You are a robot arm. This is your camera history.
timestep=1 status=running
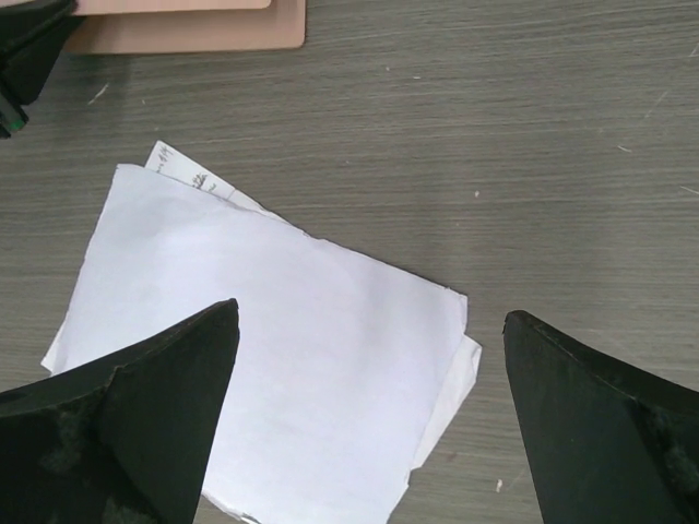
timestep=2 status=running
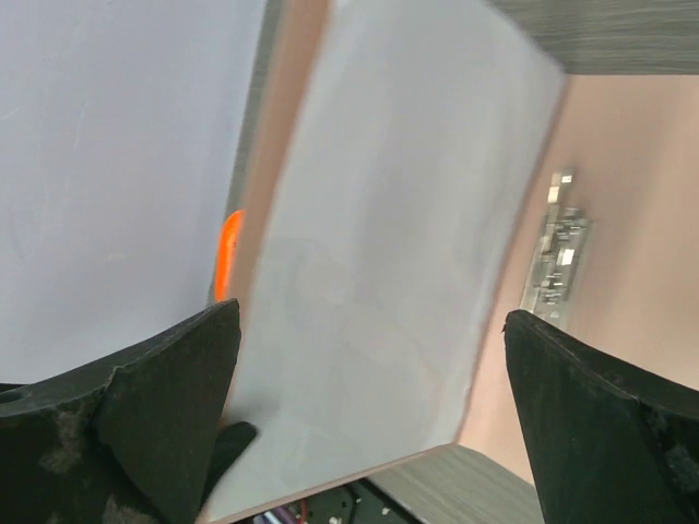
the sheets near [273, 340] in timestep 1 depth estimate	348 millimeters
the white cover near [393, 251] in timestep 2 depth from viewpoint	270 millimeters
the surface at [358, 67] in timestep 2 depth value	214 millimeters
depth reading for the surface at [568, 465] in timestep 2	96 millimeters
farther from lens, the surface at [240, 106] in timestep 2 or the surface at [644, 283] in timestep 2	the surface at [240, 106] in timestep 2
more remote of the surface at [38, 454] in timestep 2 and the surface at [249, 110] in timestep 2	the surface at [249, 110] in timestep 2
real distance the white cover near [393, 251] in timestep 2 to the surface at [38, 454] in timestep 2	218 millimeters
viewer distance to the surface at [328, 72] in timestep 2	205 millimeters
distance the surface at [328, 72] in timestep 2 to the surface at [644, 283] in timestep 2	248 millimeters
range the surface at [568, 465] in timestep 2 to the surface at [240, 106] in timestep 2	641 millimeters
